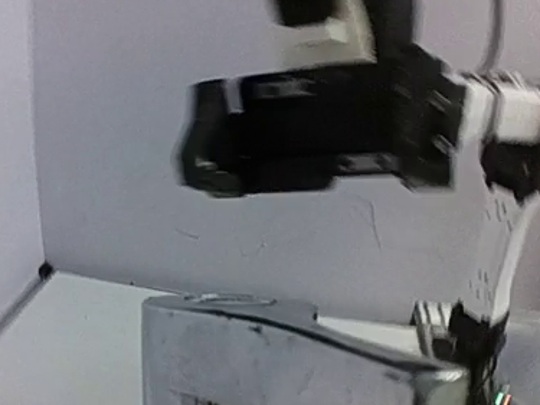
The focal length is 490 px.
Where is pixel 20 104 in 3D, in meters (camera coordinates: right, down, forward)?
(-0.445, -0.181, 0.792)

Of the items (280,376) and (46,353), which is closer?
(280,376)

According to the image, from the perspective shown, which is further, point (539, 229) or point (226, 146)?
point (539, 229)

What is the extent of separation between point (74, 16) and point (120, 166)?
0.277m

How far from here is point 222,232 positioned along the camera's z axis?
876 mm

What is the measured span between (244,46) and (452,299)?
0.600m

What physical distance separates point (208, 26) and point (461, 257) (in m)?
0.598

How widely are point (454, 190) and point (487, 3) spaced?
0.320m

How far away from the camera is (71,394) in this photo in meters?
0.642

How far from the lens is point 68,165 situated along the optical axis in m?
0.845

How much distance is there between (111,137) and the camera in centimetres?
82.0

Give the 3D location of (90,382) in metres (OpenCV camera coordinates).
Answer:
(-0.269, 0.271, 0.670)

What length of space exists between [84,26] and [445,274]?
30.66 inches

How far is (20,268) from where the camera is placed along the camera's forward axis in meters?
0.841

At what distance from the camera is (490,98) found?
0.435 m

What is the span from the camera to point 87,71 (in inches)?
30.48

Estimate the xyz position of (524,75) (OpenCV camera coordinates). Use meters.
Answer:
(0.424, -0.211, 0.724)

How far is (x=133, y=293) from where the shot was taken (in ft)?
2.965

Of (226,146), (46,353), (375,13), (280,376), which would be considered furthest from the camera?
(46,353)

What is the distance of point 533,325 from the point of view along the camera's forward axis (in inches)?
32.87

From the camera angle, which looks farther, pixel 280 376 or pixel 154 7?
pixel 154 7

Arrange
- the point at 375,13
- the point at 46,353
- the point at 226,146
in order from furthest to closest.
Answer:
the point at 46,353 > the point at 375,13 > the point at 226,146

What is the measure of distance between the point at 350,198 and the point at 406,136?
590 mm
